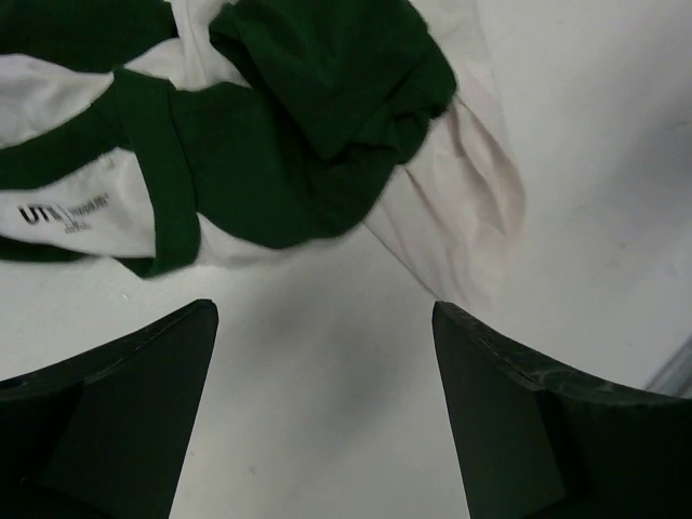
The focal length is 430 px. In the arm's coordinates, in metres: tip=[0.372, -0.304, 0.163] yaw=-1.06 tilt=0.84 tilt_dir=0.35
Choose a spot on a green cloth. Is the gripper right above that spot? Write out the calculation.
Green cloth: at (287, 159)
Where the gripper would land: (294, 274)
Gap right in the picture ≈ -0.009 m
Gap up in the picture ≈ 0.066 m
Picture right, in the arm's axes = (cos(yaw), sin(yaw)) = (cos(-1.06), sin(-1.06)) = (0.489, -0.872)
Picture up, in the arm's axes = (-sin(yaw), cos(yaw)) = (0.872, 0.489)
Move = gap right × picture right + gap up × picture up = -0.009 × (0.489, -0.872) + 0.066 × (0.872, 0.489) = (0.053, 0.040) m
Target = tip + move = (0.372, -0.304) + (0.053, 0.040) = (0.425, -0.264) m
Distance to move = √(0.053² + 0.040²) = 0.066 m
Lined up (within 0.02 m)? 0.066 ≥ 0.02, so no
